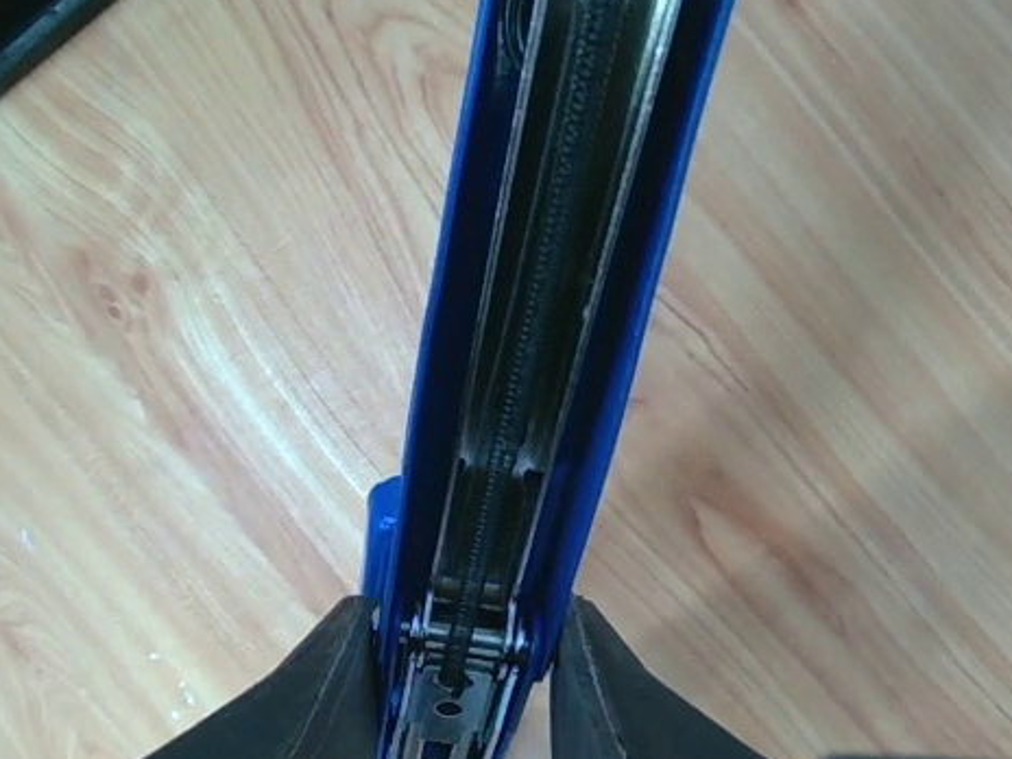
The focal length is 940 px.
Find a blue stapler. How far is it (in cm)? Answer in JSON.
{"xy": [594, 57], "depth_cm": 8.3}
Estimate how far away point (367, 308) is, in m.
0.24
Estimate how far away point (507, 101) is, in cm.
8.7
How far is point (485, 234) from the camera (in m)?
0.09
